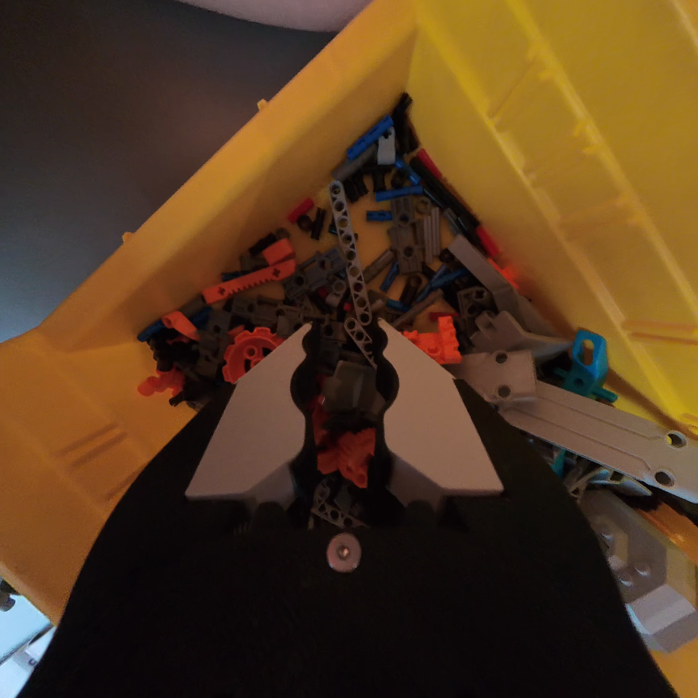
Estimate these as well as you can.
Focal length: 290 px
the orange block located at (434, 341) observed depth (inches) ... 5.2
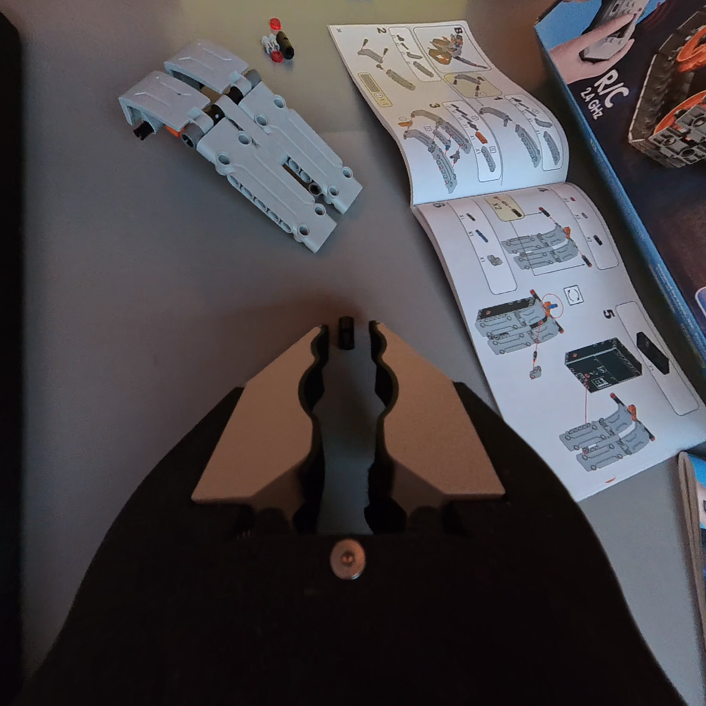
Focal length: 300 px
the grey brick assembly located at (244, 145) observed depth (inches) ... 5.8
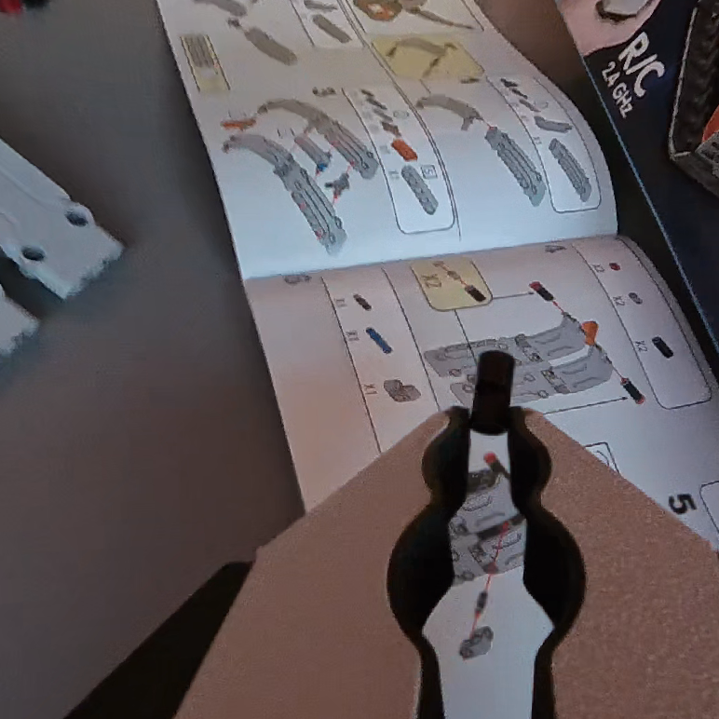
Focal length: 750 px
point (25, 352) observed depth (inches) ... 8.4
